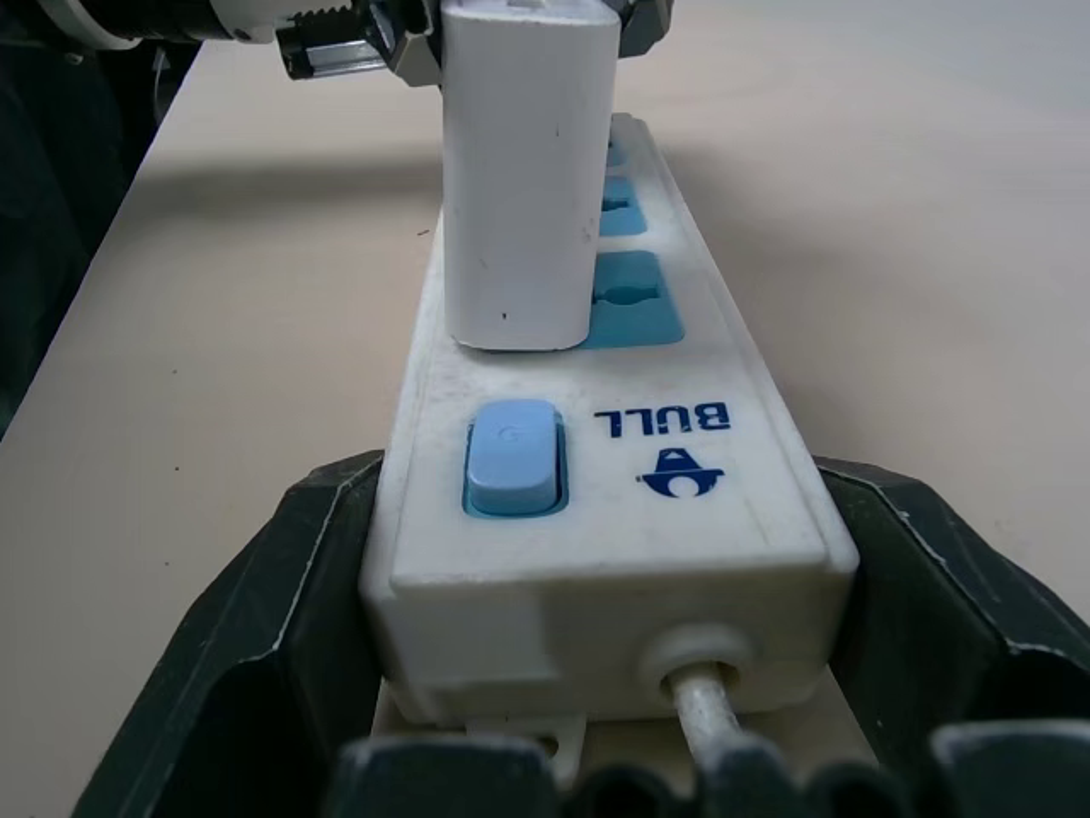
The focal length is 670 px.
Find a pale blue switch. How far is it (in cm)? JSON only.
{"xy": [513, 481], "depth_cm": 7.5}
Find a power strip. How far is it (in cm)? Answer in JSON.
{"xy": [694, 544], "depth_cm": 7.2}
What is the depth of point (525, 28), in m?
0.077
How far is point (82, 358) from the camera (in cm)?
16.5
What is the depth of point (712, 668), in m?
0.077
